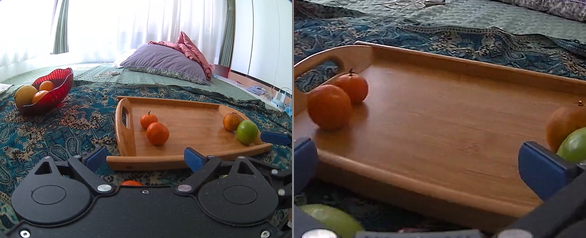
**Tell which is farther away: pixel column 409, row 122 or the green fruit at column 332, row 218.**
Pixel column 409, row 122

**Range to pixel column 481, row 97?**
372 mm

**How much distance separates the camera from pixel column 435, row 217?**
217 mm

